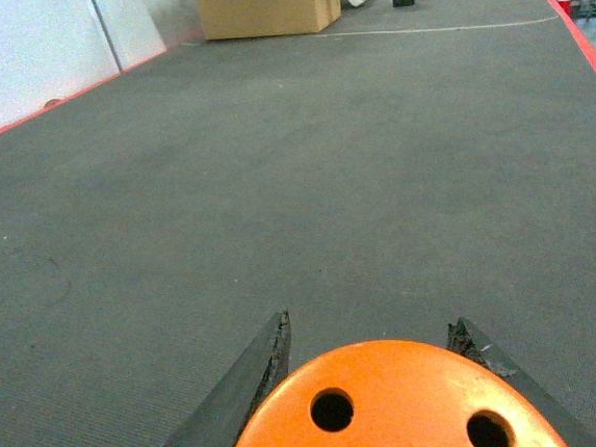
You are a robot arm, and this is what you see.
What's the extra depth of the point at (x=179, y=138) beyond the point at (x=255, y=310)?
(A) 156.1 centimeters
(B) 21.1 centimeters
(C) 41.1 centimeters
(D) 80.1 centimeters
(C) 41.1 centimeters
What's the extra depth of the point at (x=492, y=73) beyond the point at (x=529, y=315)?
(A) 98.7 centimeters
(B) 190.1 centimeters
(C) 366.0 centimeters
(D) 51.3 centimeters
(D) 51.3 centimeters
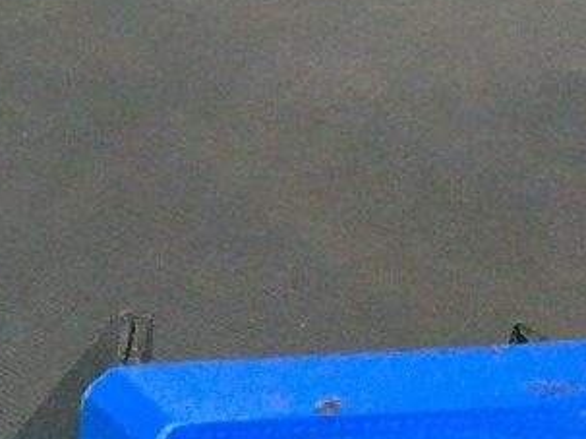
What's the extra depth of the point at (x=231, y=80) beyond the point at (x=370, y=409)?
(A) 44.2 centimeters
(B) 74.4 centimeters
(C) 15.6 centimeters
(D) 26.2 centimeters
(A) 44.2 centimeters
What's the extra depth of the point at (x=240, y=87) beyond the point at (x=517, y=291)?
(A) 12.1 centimeters
(B) 3.0 centimeters
(C) 6.0 centimeters
(A) 12.1 centimeters
